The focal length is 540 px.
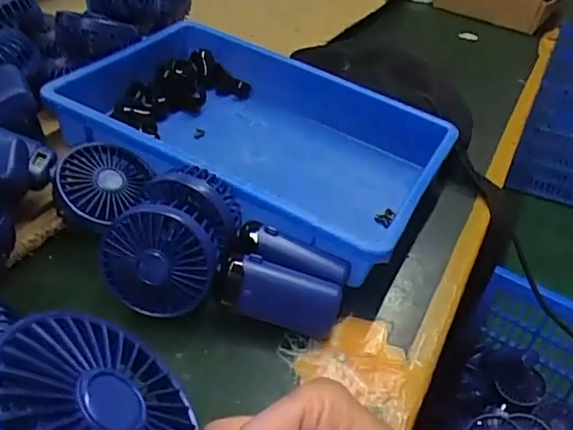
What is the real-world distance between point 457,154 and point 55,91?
1.423ft

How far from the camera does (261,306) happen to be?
414 mm

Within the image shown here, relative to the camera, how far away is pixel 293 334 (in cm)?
42.4

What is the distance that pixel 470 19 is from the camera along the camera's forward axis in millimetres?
1148

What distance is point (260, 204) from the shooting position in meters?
0.457

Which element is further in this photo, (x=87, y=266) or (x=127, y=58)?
(x=127, y=58)

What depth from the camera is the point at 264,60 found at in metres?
0.664

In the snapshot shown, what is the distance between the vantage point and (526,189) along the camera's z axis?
1.772m

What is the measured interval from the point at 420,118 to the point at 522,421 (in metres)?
0.582

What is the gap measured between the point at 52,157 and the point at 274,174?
0.753 feet

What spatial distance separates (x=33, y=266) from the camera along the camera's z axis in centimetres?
45.5

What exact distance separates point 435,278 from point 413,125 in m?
0.194

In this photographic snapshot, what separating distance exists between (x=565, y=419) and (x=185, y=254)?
814mm

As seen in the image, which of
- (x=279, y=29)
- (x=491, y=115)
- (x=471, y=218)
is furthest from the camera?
(x=279, y=29)

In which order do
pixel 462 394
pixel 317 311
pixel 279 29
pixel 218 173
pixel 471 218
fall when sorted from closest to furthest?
pixel 317 311 → pixel 218 173 → pixel 471 218 → pixel 462 394 → pixel 279 29

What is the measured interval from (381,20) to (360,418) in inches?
33.47

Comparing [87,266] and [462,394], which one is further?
[462,394]

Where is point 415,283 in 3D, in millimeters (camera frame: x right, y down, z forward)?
(117, 61, 487)

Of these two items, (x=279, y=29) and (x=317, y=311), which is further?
(x=279, y=29)

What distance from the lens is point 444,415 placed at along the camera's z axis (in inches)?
35.38

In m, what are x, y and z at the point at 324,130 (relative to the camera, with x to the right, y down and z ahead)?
(0.045, -0.100, 0.636)

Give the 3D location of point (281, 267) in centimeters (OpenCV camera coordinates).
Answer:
(-0.4, 4.1, 42.1)

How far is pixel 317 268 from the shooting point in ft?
1.414
